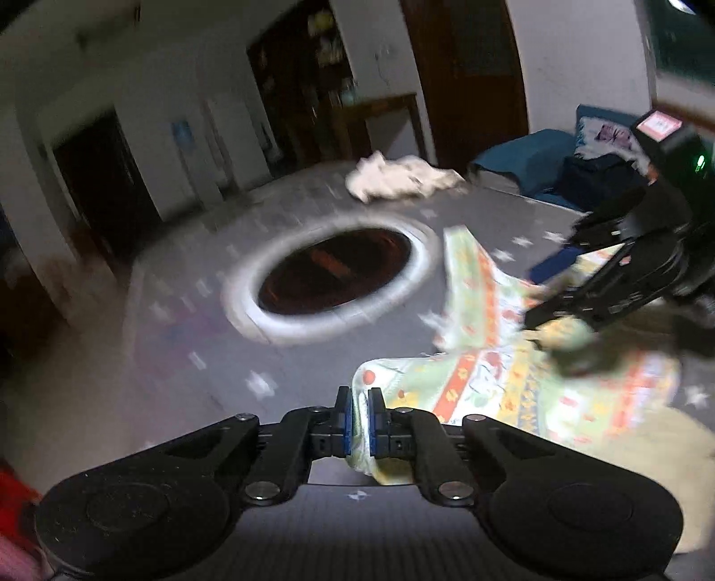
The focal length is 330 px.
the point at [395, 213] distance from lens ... 56 centimeters.
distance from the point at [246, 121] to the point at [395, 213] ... 423 centimeters.
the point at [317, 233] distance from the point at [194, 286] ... 24 centimeters.
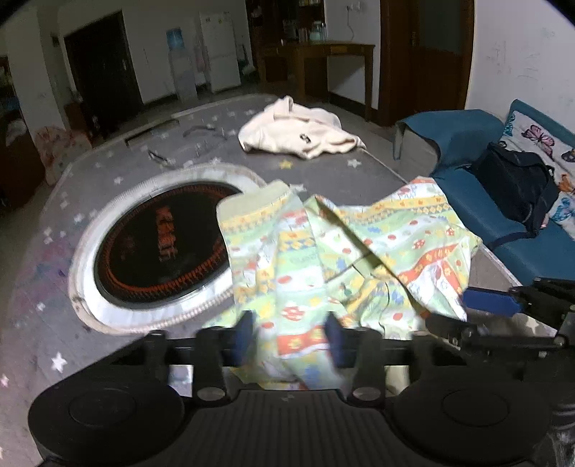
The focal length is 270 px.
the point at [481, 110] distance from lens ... 101 centimeters.
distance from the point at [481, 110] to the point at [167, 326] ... 162 centimeters.
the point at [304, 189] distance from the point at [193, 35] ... 448 centimeters.
